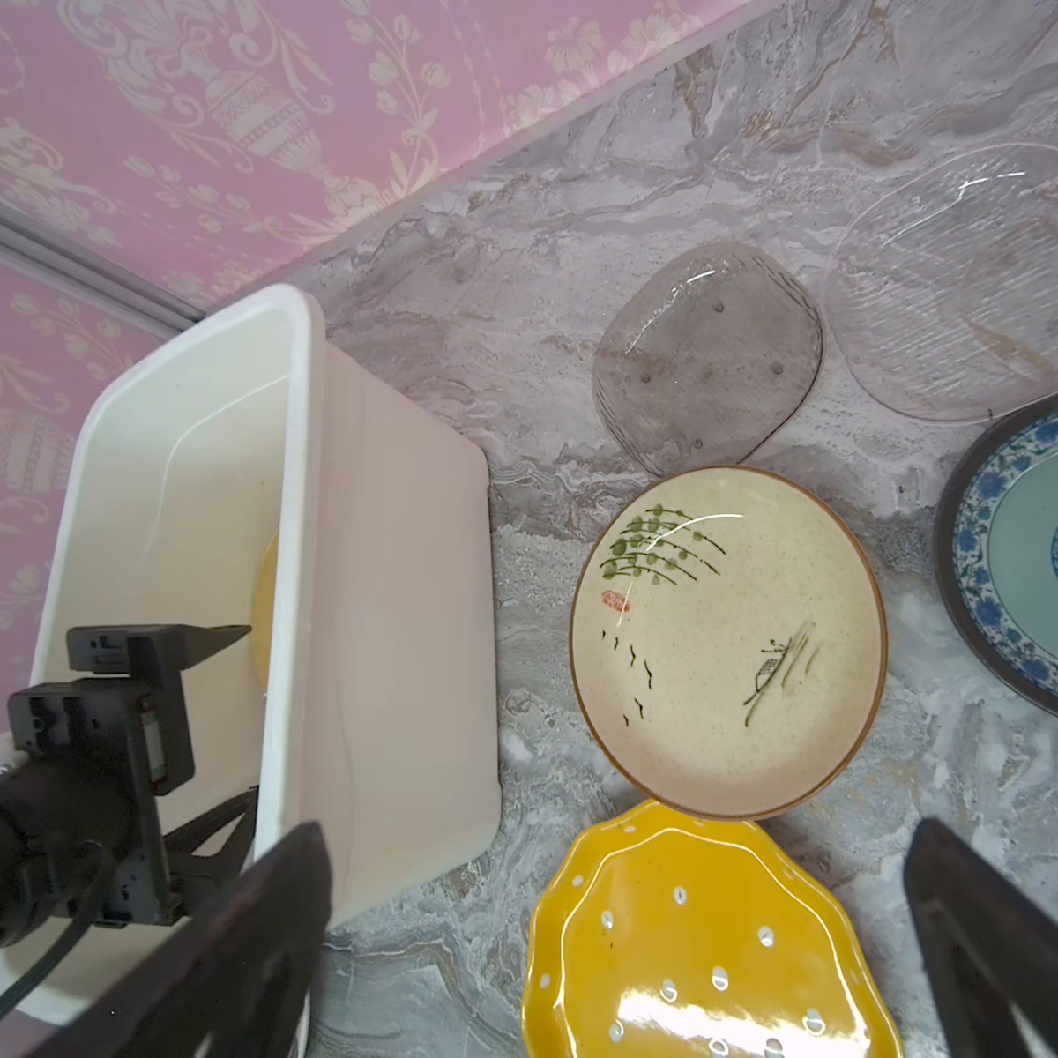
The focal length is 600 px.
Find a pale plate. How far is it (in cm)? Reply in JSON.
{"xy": [728, 614], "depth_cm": 34.9}
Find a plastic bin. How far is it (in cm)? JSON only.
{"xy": [247, 438], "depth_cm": 43.6}
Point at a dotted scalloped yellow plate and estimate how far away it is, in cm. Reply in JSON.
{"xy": [693, 945], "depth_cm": 31.8}
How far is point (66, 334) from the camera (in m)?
0.669
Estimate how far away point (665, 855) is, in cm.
33.4
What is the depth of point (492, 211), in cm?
53.8
